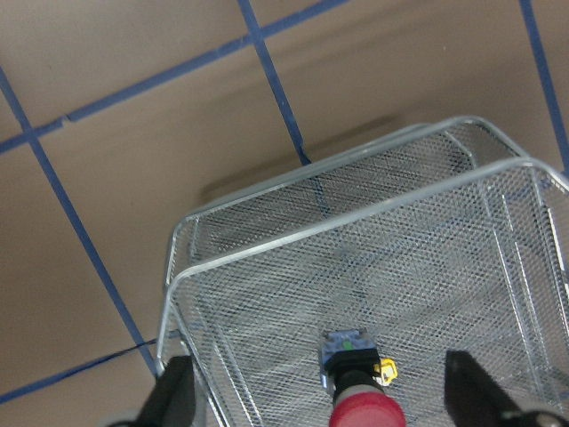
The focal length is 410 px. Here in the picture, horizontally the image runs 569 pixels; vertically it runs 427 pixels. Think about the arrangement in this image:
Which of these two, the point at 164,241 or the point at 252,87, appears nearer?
the point at 252,87

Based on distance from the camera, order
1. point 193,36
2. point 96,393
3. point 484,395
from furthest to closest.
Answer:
point 96,393, point 193,36, point 484,395

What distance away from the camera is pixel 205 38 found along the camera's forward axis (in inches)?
15.11

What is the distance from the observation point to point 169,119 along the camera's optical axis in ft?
1.311

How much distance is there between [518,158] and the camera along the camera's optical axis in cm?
24.2

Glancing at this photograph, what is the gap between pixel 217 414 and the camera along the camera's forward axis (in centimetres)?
30.7

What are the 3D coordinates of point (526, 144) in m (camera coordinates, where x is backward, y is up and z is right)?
(-0.403, 0.067, 0.235)

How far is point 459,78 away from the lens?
0.390m

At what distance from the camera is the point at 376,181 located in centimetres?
40.5

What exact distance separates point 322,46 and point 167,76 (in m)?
0.148

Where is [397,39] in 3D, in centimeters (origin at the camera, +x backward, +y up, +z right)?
(-38.4, 16.2, 10.3)

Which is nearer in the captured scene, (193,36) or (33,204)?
(193,36)

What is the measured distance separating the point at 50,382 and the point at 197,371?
0.267m

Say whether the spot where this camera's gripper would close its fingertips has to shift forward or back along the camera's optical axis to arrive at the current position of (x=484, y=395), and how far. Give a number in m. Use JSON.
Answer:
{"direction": "back", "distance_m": 0.045}

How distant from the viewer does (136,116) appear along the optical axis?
39.9 cm

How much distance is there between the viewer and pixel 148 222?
0.421 m

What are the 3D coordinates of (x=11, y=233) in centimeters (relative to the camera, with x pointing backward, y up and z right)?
(-42.4, -2.0, -28.3)

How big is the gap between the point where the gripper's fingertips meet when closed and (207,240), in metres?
0.270

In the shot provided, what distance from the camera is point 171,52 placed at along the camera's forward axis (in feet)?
1.268

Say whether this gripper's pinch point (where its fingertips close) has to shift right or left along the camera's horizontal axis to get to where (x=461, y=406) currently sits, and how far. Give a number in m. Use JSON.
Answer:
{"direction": "right", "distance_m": 0.044}

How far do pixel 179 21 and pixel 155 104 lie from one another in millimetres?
79

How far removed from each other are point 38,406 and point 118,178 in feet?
0.931

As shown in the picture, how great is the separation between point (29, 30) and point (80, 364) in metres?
0.345

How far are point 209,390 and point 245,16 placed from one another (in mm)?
321

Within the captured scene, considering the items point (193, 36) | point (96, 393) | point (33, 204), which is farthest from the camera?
point (96, 393)

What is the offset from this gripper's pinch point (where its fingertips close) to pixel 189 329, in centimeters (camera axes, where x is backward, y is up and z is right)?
(-14.1, -2.7, -8.2)
